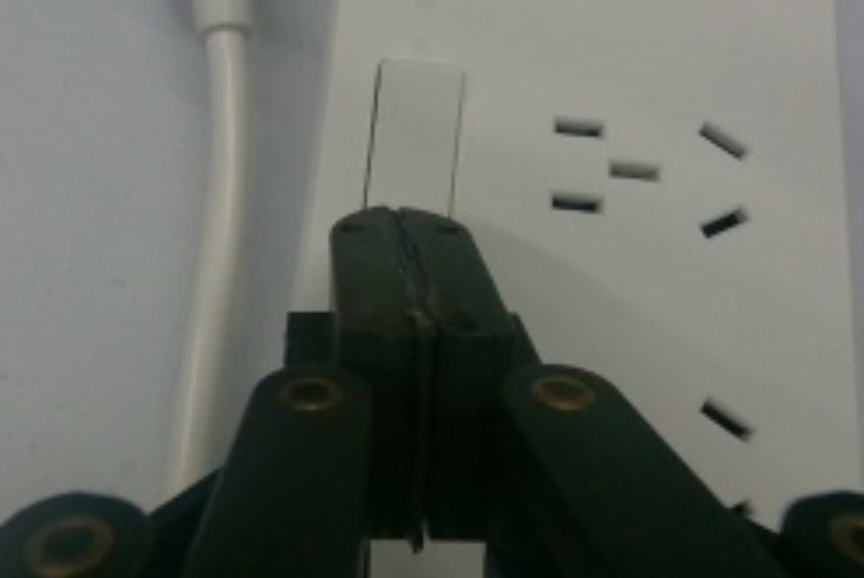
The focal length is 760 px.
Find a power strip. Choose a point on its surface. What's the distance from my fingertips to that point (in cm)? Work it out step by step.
Where the fingertips would meet: at (387, 285), depth ≈ 11.2 cm
Power strip: at (582, 89), depth ≈ 12.3 cm
Ahead = object depth - fingertip depth = 12.3 - 11.2 = 1.1 cm
Right of the fingertips ≈ 3.3 cm
Down from the fingertips ≈ -3.1 cm
Total distance = sqrt(ahead^2 + right^2 + down^2) = sqrt(1.1^2 + 3.3^2 + (-3.1)^2) = 4.7 cm
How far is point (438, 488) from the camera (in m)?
0.07
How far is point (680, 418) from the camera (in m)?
0.11
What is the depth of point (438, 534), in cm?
7.3
